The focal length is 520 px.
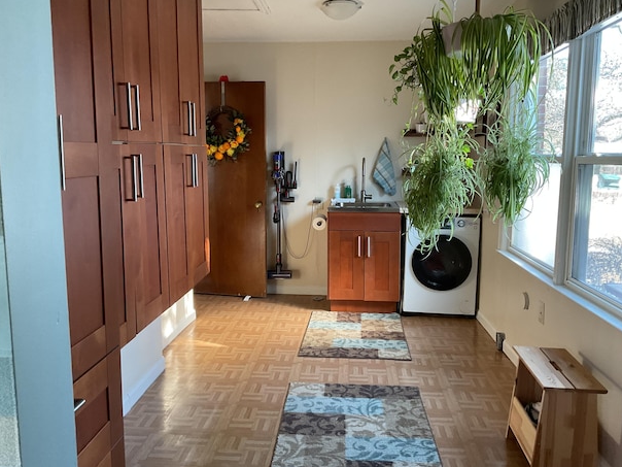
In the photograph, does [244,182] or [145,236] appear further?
[244,182]

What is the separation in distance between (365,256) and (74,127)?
3383 mm

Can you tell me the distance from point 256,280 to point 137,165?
11.0 ft

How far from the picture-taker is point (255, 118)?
4.75 metres

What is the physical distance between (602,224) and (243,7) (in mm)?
2755

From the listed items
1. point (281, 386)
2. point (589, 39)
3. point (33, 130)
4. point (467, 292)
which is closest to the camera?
point (33, 130)

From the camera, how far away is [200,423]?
2.67m

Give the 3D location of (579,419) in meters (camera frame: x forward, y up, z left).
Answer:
(2.07, -0.74, -1.07)

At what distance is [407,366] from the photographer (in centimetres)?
338

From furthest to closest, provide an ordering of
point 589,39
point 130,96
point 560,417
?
point 589,39 > point 560,417 > point 130,96

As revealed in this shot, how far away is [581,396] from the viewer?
6.74ft

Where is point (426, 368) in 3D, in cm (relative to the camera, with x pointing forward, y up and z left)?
(335, -87, -75)

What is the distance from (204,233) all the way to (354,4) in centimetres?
204

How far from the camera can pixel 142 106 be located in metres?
1.73

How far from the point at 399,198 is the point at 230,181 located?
162 cm

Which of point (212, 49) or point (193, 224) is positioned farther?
point (212, 49)

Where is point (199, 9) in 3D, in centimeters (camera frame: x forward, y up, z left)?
(238, 103, 52)

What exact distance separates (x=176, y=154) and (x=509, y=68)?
4.29 ft

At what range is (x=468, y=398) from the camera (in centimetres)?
292

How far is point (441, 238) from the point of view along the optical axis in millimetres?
4295

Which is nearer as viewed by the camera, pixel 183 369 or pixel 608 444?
pixel 608 444

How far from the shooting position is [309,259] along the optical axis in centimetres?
512

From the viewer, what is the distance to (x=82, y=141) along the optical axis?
49.2 inches
